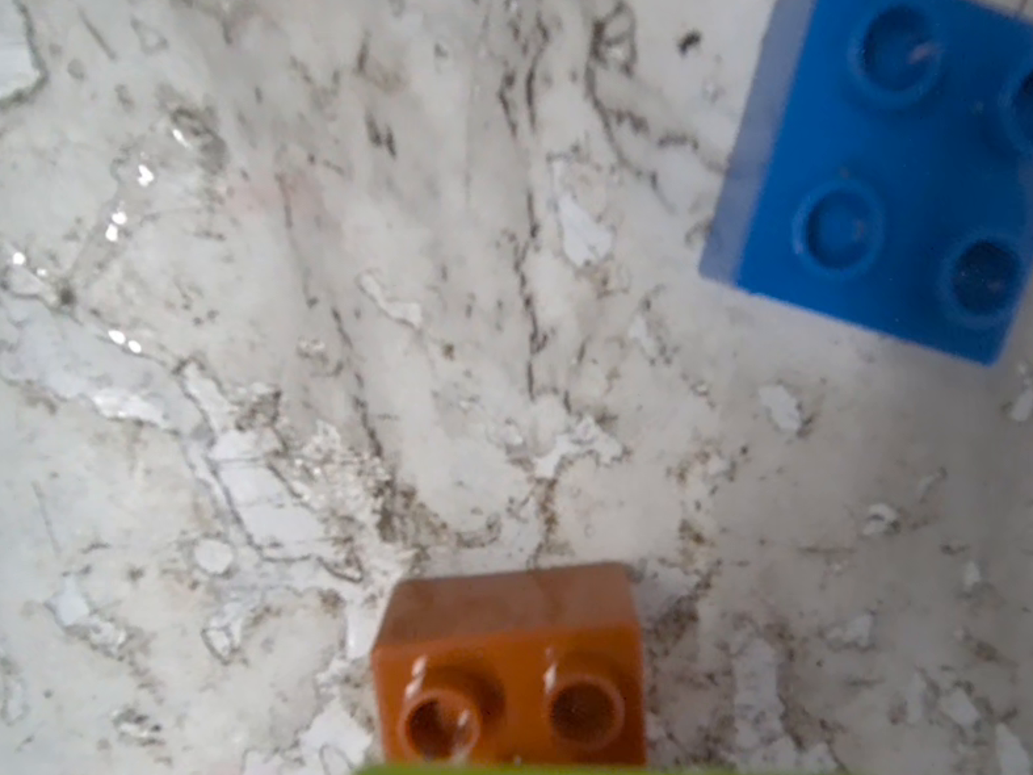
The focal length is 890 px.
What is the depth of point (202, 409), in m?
0.111
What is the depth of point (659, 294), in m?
0.111
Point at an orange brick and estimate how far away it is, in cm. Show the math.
Position in the image: (509, 661)
Edges: (373, 671), (642, 664)
Apparent span = sqrt((642 - 373)**2 + (671 - 664)**2) = 269 px
True span ~ 3.1 cm
Depth = focal length * true span / apparent span = 890 * 3.1 / 269 = 10.3 cm
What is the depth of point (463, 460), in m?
0.115
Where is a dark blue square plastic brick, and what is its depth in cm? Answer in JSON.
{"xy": [922, 103], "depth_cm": 8.9}
